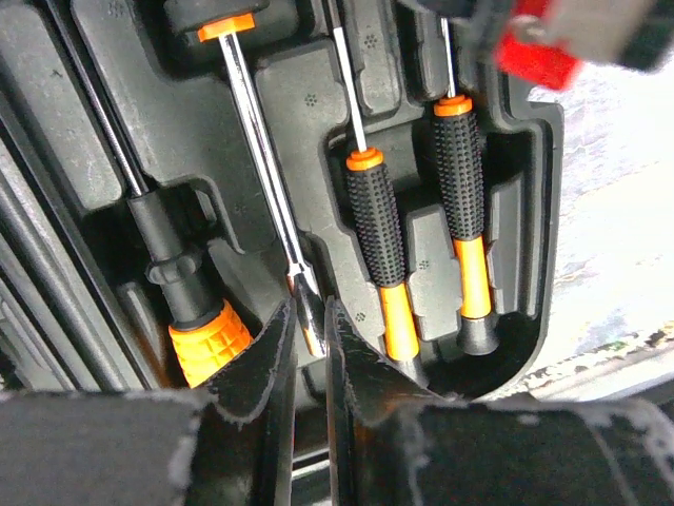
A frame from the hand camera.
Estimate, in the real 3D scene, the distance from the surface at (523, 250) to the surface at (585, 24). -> 5.2 inches
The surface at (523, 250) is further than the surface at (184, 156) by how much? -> 1.6 inches
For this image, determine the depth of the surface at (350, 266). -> 5.9 inches
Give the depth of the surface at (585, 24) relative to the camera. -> 1.6 inches
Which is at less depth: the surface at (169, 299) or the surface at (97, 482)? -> The surface at (97, 482)
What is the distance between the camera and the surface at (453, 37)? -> 5.1 inches
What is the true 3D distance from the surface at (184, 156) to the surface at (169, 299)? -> 1.8 inches
